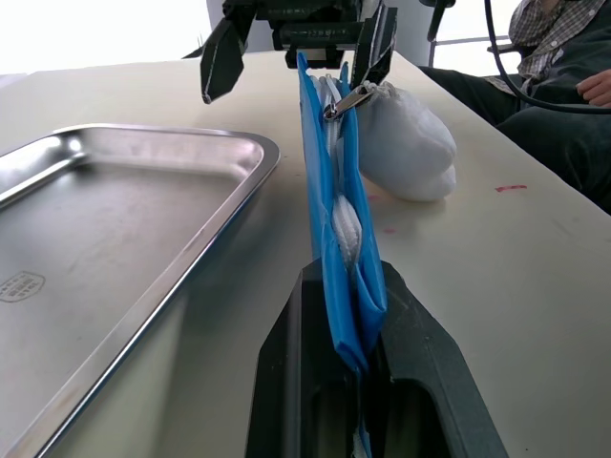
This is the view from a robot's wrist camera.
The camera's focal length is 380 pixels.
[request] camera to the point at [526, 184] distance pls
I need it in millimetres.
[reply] 240 mm
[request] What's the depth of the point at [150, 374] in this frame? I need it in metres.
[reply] 0.150 m
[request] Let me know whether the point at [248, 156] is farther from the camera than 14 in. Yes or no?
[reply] no
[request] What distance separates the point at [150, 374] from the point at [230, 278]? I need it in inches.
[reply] 2.2 in
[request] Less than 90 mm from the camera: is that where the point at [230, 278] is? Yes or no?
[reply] no
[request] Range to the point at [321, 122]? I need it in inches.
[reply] 4.6 in
